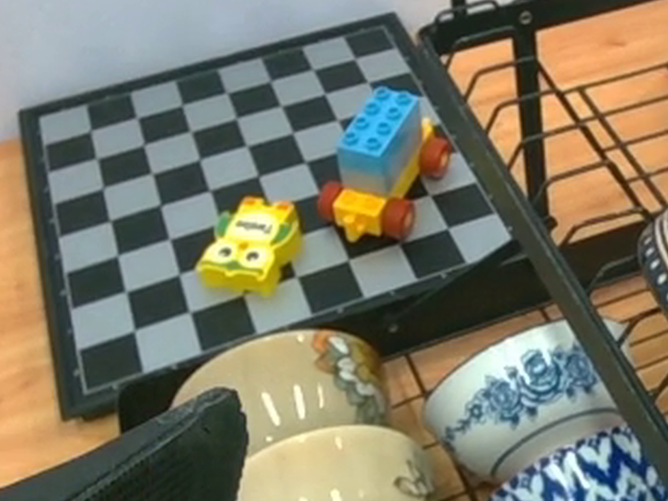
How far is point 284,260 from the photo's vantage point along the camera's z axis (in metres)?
0.637

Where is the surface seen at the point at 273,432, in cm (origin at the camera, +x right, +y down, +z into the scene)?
(-2.7, 8.6, 44.8)

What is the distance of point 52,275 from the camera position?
0.676 meters

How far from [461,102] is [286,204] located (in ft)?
0.988

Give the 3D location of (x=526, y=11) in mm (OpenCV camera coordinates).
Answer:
(86, -107, 414)

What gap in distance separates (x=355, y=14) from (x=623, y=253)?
36.8cm

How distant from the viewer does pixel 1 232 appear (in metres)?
0.745

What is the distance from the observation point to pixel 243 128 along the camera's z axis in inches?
29.65

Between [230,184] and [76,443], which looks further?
[230,184]

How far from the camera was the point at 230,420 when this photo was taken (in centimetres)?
15.1

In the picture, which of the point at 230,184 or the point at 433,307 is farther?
the point at 230,184

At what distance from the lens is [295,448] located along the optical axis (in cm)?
42.3

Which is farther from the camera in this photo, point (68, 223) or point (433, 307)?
point (68, 223)

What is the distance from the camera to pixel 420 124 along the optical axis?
0.655 m

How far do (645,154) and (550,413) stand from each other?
1.078 feet

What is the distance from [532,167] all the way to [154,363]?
0.892 ft

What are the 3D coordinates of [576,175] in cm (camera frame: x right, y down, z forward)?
(18.2, -5.7, 68.7)

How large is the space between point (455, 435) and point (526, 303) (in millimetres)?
138

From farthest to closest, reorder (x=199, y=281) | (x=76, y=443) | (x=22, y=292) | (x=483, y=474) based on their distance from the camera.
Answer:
(x=22, y=292)
(x=199, y=281)
(x=76, y=443)
(x=483, y=474)

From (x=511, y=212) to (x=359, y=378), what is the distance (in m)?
0.167

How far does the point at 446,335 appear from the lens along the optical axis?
57.4cm

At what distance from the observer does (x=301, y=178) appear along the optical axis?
2.307ft

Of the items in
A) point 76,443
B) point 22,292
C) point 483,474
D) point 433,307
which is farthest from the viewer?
point 22,292
